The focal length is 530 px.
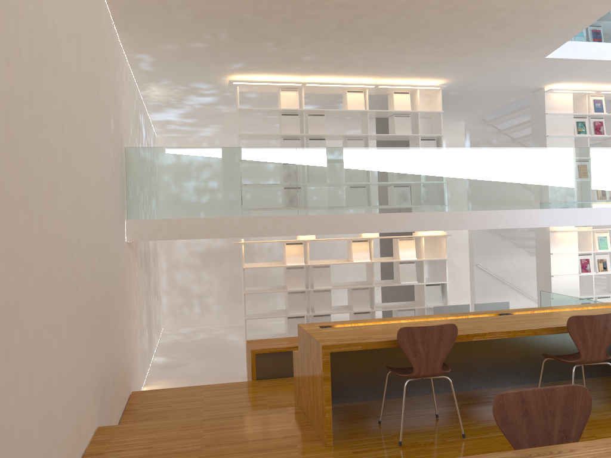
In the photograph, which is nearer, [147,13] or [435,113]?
[147,13]

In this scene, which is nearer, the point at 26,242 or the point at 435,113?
the point at 26,242

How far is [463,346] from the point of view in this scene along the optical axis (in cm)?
411

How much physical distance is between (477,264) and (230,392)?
6147 millimetres

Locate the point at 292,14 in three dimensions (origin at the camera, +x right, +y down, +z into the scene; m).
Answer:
(-0.12, -2.05, 5.06)

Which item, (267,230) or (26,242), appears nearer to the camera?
(26,242)

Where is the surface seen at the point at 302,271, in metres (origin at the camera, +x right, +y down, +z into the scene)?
(-0.04, 0.56, 7.10)

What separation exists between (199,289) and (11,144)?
29.3ft

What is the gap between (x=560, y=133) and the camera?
25.7 feet

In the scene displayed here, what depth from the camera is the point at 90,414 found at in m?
3.40

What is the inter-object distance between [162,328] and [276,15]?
7358 millimetres

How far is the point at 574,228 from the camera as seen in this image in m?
7.87

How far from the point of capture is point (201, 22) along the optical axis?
201 inches

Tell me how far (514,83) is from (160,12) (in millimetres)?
5102

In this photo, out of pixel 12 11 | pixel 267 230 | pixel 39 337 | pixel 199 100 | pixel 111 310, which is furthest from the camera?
pixel 199 100

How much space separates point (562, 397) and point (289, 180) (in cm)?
429

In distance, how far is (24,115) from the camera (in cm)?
226

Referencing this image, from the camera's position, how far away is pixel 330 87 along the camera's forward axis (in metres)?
7.17

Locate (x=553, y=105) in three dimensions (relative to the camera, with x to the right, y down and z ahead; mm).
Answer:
(3664, -1830, 7820)

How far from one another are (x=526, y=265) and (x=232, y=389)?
6.96 metres

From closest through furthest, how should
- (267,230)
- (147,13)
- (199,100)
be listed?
1. (147,13)
2. (267,230)
3. (199,100)

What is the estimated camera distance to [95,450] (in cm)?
319

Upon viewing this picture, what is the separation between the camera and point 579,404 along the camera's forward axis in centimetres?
190
